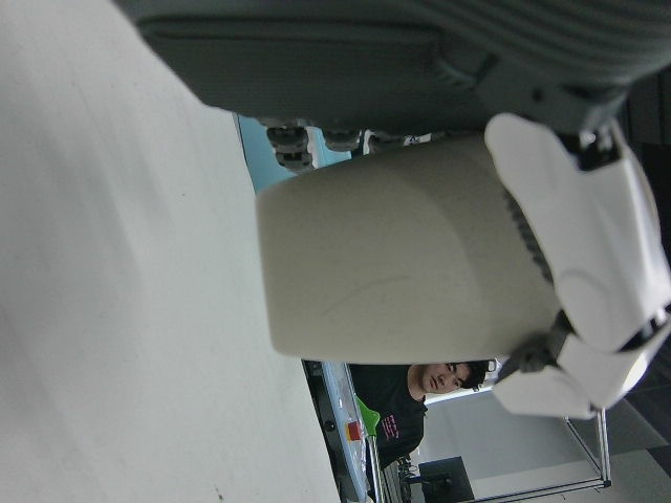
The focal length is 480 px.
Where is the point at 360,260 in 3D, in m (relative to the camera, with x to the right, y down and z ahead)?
(0.006, 0.003, 0.119)

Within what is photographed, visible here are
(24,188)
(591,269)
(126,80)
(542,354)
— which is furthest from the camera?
(126,80)

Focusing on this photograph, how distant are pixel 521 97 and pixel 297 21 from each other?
36mm

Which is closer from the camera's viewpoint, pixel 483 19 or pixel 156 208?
pixel 483 19

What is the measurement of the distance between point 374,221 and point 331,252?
0.044 feet

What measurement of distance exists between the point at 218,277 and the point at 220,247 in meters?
0.03

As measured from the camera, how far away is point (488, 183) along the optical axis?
111mm

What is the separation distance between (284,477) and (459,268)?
0.40 meters

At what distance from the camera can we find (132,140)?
29.6 cm

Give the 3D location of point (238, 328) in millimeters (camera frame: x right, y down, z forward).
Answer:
(-84, 67, 413)

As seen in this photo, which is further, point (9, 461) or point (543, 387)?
point (9, 461)

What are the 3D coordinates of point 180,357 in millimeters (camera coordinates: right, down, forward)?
(-96, 66, 296)

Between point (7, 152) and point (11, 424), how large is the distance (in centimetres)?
10.2

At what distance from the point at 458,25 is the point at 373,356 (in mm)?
85

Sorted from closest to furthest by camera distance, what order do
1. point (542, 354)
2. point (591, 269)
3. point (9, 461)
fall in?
1. point (591, 269)
2. point (542, 354)
3. point (9, 461)

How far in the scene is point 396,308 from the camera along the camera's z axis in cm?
11.7

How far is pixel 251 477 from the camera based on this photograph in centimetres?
36.7

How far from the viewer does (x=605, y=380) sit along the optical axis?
9.4 centimetres

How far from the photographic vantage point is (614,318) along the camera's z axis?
0.272 feet

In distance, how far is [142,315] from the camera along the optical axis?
10.33 inches

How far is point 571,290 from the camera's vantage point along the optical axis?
86 mm

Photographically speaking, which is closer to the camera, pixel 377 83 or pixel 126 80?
pixel 377 83

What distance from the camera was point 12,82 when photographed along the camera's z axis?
0.20 meters
